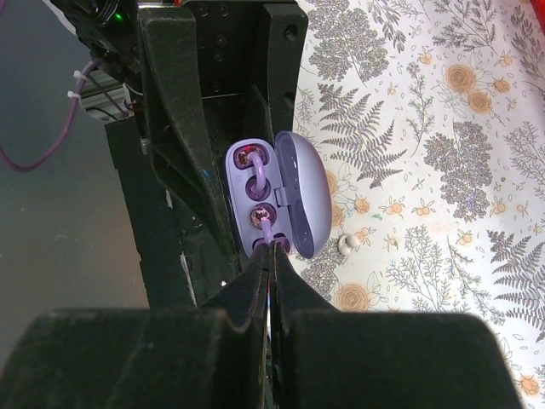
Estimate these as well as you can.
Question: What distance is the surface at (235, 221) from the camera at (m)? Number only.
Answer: 0.166

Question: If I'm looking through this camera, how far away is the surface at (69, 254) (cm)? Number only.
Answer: 42.1

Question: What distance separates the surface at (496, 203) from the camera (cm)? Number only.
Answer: 42.0

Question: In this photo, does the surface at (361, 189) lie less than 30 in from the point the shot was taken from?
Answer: Yes.

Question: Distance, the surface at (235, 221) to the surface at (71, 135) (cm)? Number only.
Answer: 38.8

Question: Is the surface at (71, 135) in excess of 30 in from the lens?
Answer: No.

